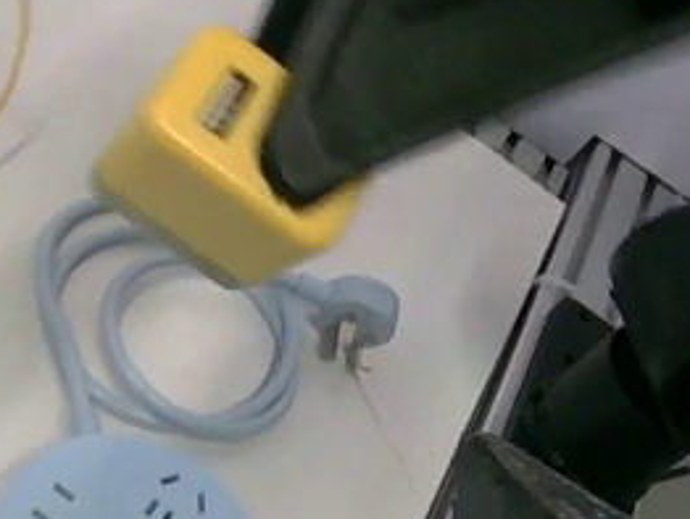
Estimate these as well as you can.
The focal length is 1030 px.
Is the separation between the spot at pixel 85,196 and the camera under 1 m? yes
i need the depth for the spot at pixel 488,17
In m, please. approx. 0.179 m
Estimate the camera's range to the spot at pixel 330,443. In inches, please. approx. 17.5 in
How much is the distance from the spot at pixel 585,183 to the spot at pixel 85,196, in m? approx. 0.356 m
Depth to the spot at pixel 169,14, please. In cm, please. approx. 59.2 cm
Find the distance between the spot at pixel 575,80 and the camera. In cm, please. approx. 18.1 cm
